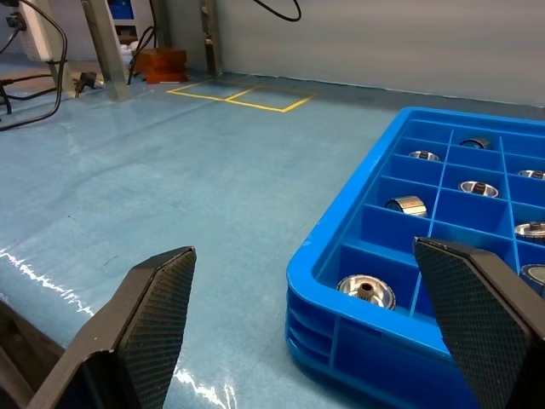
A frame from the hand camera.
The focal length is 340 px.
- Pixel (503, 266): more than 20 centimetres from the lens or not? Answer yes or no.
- no
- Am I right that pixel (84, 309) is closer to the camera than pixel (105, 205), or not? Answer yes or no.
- yes
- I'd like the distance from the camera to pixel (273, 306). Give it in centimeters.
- In this image, the depth of pixel (273, 306) is roughly 22.7 centimetres.
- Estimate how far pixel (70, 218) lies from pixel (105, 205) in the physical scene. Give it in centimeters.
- Between pixel (105, 205) and pixel (70, 218), the distance is 3.3 centimetres.
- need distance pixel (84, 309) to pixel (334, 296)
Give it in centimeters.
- Between pixel (84, 309) and pixel (334, 296), the distance is 17.3 centimetres.
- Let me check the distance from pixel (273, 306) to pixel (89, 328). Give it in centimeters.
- The vector from pixel (273, 306) to pixel (89, 328) has a length of 17.1 centimetres.
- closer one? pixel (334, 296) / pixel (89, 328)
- From the camera's viewpoint, the closer of pixel (334, 296) and pixel (89, 328) is pixel (89, 328).
